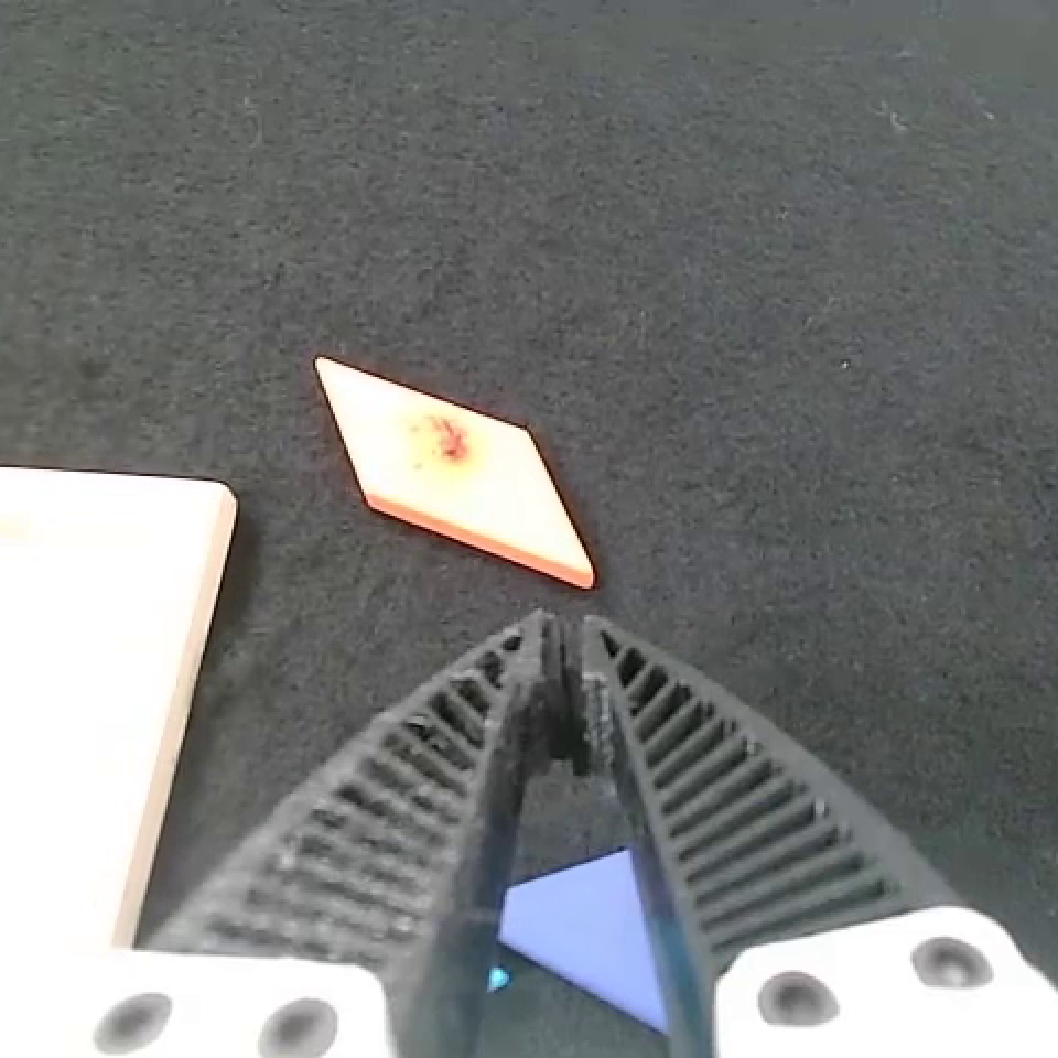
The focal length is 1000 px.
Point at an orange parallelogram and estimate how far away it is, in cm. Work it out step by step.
Location: (455, 470)
Opposite edges: (432, 532), (477, 413)
Apparent size = sqrt((477 - 432)^2 + (532 - 413)^2) = 127 px
True size: about 2.6 cm
Distance = focal length * true size / apparent size = 1000 * 2.6 / 127 = 20.5 cm
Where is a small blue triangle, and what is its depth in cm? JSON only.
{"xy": [596, 926], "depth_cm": 16.0}
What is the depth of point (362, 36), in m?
0.27
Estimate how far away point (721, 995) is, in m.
0.08
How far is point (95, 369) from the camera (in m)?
0.21
